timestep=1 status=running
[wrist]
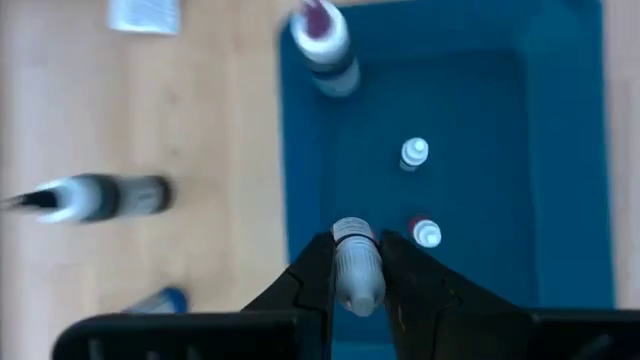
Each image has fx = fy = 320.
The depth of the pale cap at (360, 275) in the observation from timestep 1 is 8.5 cm.
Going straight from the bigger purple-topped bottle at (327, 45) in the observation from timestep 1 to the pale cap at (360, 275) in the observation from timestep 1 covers 13.4 cm.
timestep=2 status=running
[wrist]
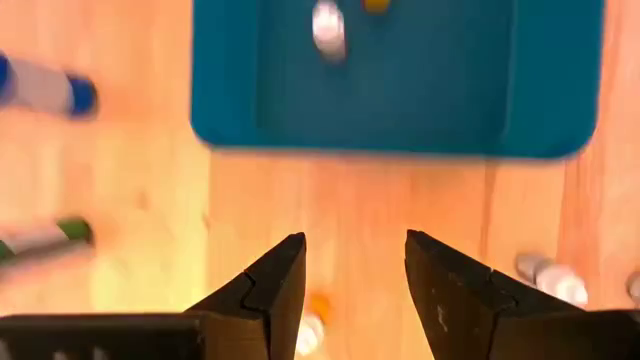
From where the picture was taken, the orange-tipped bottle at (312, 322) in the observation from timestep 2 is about 22.4 cm away.
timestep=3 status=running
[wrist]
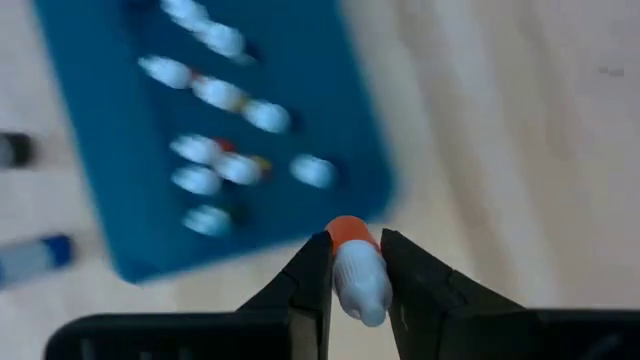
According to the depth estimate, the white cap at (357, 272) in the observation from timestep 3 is 8.5 cm from the camera.
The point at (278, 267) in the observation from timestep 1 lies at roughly 28.3 cm from the camera.
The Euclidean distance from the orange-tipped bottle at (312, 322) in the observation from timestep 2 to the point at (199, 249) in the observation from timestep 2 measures 10.0 cm.
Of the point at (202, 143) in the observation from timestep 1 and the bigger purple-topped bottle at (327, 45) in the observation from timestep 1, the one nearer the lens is the bigger purple-topped bottle at (327, 45) in the observation from timestep 1.
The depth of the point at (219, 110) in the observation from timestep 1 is 29.0 cm.
